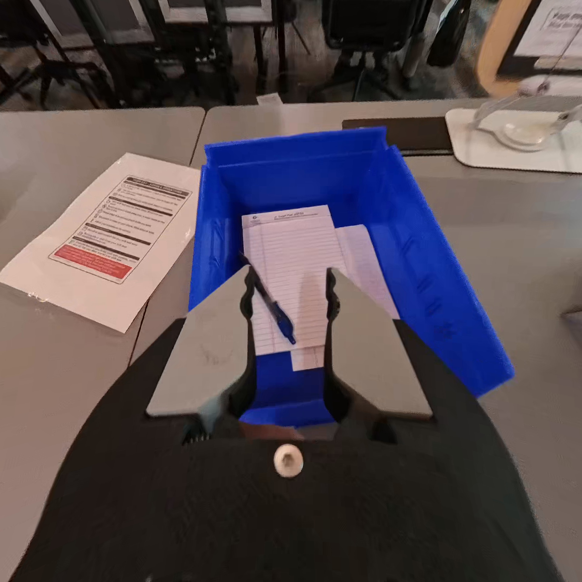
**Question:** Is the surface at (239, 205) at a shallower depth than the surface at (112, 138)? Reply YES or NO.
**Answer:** YES

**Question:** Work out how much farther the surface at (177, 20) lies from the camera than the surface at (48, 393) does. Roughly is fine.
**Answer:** about 0.28 metres

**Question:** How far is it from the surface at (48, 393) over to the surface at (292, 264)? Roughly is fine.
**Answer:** about 0.30 metres

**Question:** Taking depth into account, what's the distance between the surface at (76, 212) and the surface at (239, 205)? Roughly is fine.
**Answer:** about 0.26 metres

